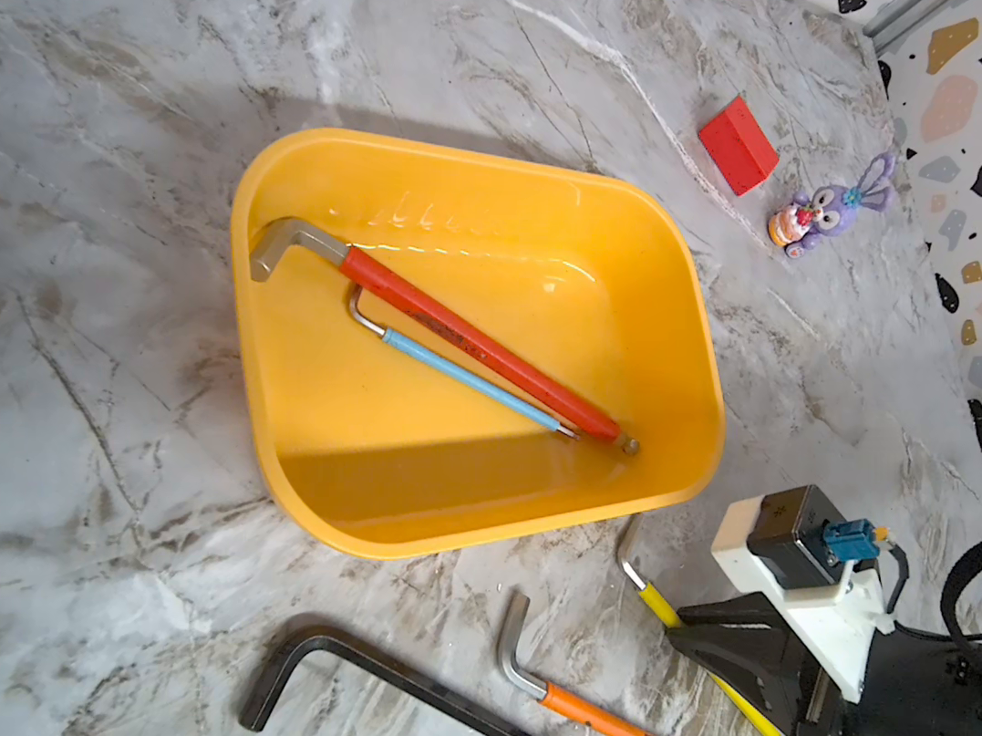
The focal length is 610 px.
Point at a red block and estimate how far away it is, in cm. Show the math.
Pixel: (734, 140)
Opposite edges: (718, 114), (761, 182)
Apparent span = √((761 - 718)² + (182 - 114)²) = 80 px
True span ≈ 5.7 cm
Depth = focal length · true span / apparent span = 610 · 5.7 / 80 = 43.5 cm
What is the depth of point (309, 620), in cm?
26.7
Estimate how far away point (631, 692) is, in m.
0.348
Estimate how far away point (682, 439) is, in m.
0.345
